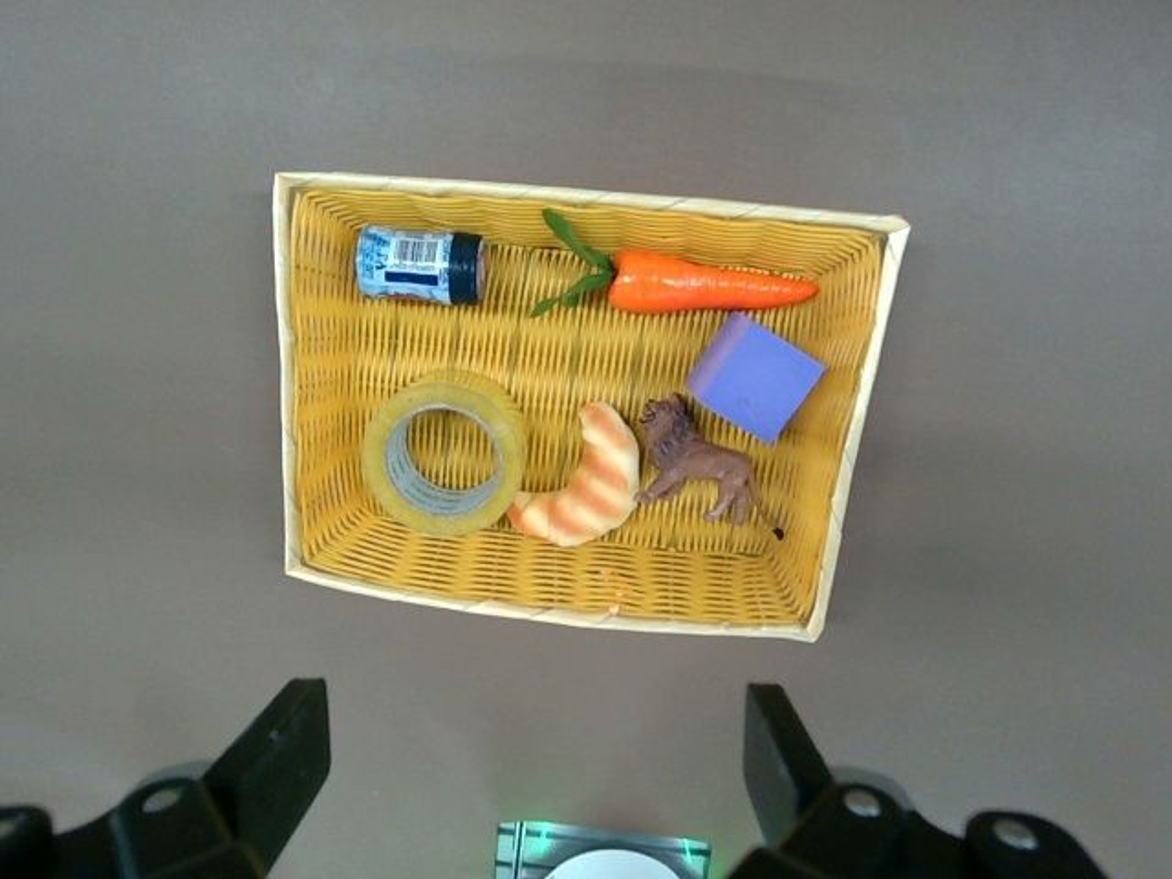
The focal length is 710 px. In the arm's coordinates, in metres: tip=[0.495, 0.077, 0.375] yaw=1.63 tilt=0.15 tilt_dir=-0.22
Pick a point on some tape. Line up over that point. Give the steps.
Tape: at (429, 508)
Spot straight below the gripper: (590, 394)
Gap right in the picture ~ -0.116 m
Gap up in the picture ~ -0.074 m
Picture right, in the arm's axes = (cos(yaw), sin(yaw)) = (cos(1.63), sin(1.63)) = (-0.059, 0.998)
Picture up, in the arm's axes = (-sin(yaw), cos(yaw)) = (-0.998, -0.059)
Move = gap right * picture right + gap up * picture up = -0.116 * (-0.059, 0.998) + (-0.074) * (-0.998, -0.059) = (0.081, -0.111) m
Target = tip + move = (0.495, 0.077) + (0.081, -0.111) = (0.576, -0.034) m
Distance to move = sqrt(0.081**2 + (-0.111)**2) = 0.137 m
Lined up already (within 0.02 m)? 0.137 >= 0.02, so no
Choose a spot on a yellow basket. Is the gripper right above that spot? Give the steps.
Yellow basket: at (672, 572)
Spot straight below the gripper: (590, 394)
Gap right in the picture ~ 0.061 m
Gap up in the picture ~ -0.134 m
Picture right, in the arm's axes = (cos(yaw), sin(yaw)) = (cos(1.63), sin(1.63)) = (-0.059, 0.998)
Picture up, in the arm's axes = (-sin(yaw), cos(yaw)) = (-0.998, -0.059)
Move = gap right * picture right + gap up * picture up = 0.061 * (-0.059, 0.998) + (-0.134) * (-0.998, -0.059) = (0.130, 0.069) m
Target = tip + move = (0.495, 0.077) + (0.130, 0.069) = (0.625, 0.146) m
Distance to move = sqrt(0.130**2 + 0.069**2) = 0.147 m
Lined up (within 0.02 m)? 0.147 >= 0.02, so no
